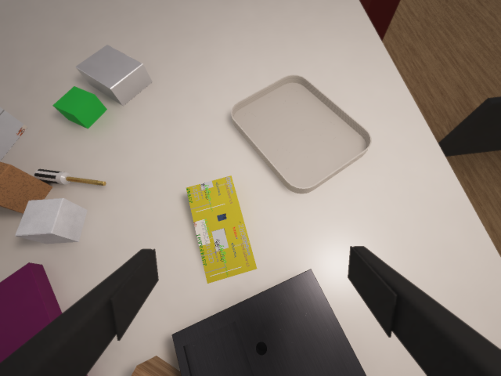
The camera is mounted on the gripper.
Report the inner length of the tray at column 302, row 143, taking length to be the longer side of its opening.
17 cm
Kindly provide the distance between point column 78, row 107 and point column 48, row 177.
11 cm
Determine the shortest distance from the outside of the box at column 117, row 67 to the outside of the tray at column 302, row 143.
16 cm
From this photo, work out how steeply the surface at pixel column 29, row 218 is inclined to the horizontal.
0 deg
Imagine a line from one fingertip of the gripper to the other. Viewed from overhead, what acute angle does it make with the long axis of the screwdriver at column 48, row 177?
10 deg
